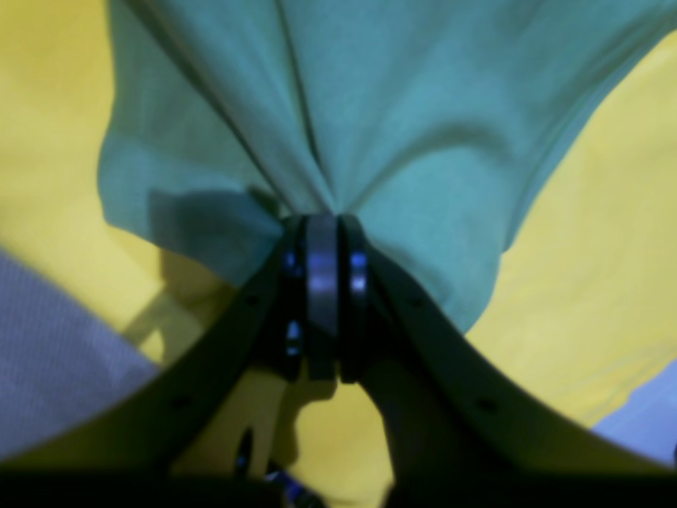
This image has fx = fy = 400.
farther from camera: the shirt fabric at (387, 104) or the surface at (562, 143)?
The surface at (562, 143).
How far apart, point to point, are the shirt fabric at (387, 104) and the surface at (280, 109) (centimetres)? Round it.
4 centimetres.
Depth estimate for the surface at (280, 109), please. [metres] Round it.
0.12 metres.
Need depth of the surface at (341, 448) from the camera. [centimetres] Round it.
22 centimetres.
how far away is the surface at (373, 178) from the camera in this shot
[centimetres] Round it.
14 centimetres.
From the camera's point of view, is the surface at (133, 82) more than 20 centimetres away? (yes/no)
No.
